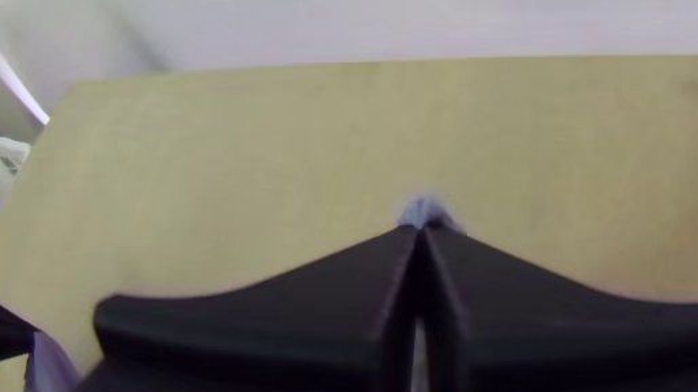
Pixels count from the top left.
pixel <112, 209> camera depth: 48.1 cm.
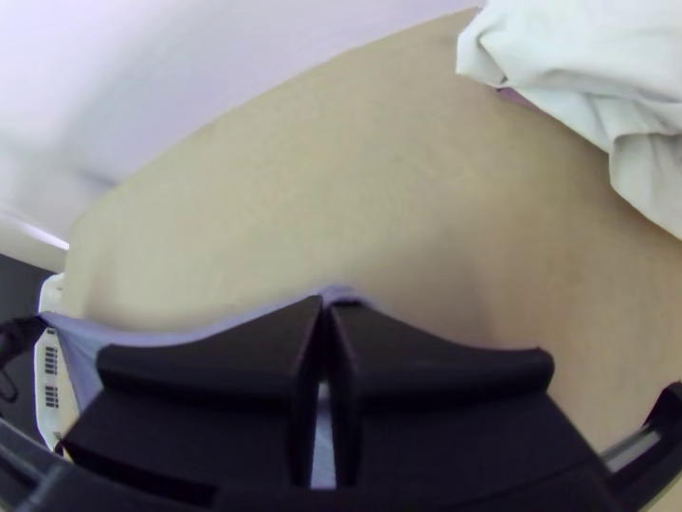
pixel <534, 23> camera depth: 10.7 cm.
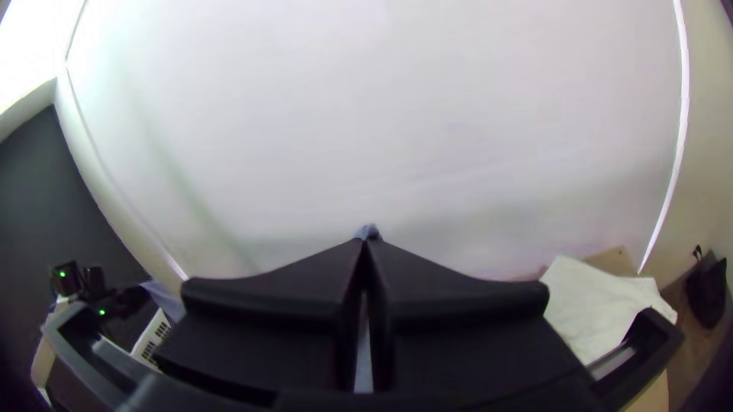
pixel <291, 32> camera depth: 38.4 cm.
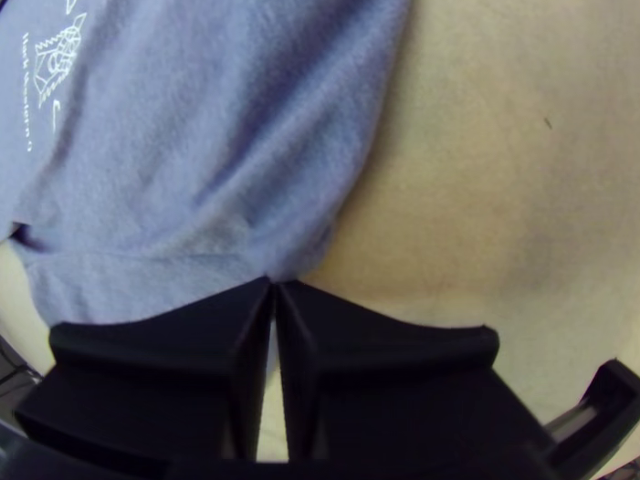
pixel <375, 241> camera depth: 10.0 cm.
